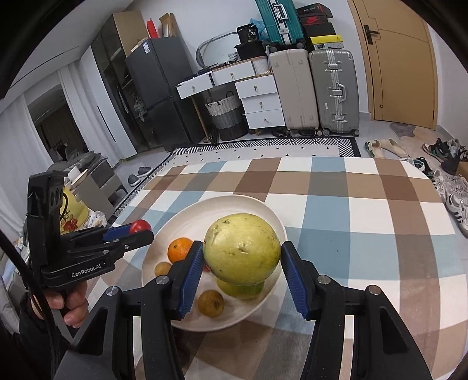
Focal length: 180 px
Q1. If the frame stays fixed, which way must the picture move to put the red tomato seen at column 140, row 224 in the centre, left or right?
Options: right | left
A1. right

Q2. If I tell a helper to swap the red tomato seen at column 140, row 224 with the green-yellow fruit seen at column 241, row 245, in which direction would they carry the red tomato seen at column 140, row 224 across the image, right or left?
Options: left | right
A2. right

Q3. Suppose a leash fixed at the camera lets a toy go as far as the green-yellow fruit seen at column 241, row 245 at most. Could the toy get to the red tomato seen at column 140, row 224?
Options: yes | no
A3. no

